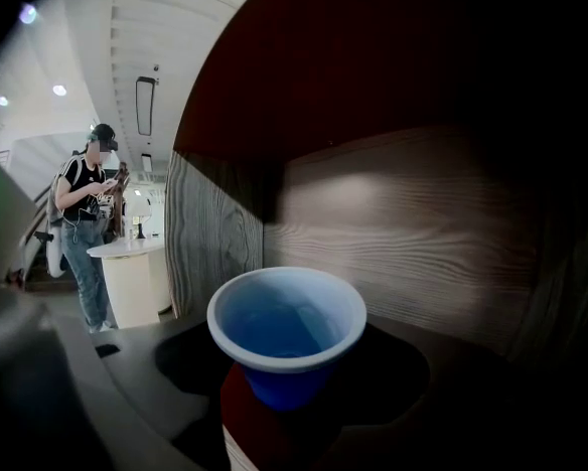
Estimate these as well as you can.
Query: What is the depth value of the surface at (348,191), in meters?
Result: Its depth is about 0.138 m.
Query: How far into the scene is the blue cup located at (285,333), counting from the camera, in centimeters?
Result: About 9.8 cm from the camera.
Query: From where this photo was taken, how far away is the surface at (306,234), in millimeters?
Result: 175 mm from the camera.
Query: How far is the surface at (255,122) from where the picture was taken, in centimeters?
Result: The depth is 11.1 cm.
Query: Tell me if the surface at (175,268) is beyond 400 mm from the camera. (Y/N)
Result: N
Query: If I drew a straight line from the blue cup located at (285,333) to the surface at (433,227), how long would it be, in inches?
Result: About 5.2 in.
